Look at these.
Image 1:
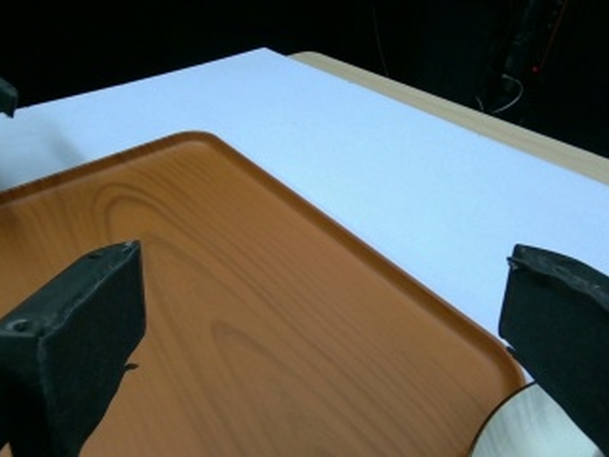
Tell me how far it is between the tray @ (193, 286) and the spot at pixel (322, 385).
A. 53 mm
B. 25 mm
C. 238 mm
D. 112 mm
D
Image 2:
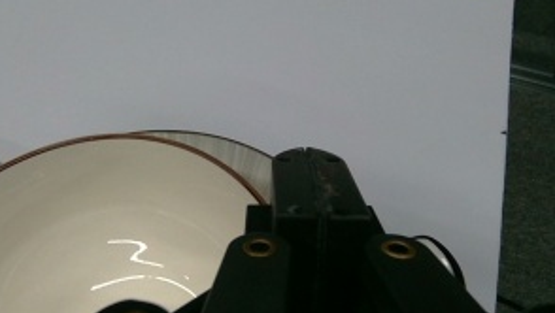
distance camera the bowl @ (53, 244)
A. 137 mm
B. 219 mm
A
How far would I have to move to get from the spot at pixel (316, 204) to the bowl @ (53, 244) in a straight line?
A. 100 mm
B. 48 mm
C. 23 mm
A
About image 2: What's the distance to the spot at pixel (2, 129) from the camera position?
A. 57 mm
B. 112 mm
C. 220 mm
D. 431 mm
C
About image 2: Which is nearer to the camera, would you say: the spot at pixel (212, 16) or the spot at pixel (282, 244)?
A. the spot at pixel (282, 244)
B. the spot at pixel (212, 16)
A
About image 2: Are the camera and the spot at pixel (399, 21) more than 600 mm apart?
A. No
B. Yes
A
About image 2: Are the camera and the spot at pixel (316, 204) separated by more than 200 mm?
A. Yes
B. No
B
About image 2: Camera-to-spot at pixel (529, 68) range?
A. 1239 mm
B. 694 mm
A
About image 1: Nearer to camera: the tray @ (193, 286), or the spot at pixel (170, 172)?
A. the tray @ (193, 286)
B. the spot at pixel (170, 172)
A
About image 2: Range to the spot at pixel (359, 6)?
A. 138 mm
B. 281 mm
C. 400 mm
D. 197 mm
B
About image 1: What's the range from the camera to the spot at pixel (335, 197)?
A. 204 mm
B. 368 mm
B
